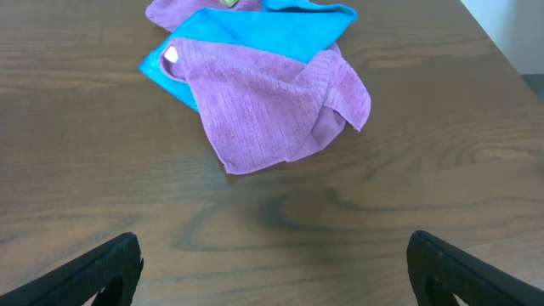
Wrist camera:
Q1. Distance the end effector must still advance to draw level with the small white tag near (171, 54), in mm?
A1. 312 mm

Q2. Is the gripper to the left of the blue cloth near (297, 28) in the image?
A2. yes

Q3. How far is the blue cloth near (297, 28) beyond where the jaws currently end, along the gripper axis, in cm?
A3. 35.1 cm

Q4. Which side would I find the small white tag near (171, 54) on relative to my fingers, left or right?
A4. left

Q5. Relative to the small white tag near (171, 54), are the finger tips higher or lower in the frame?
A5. lower

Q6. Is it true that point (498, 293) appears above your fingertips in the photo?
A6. no

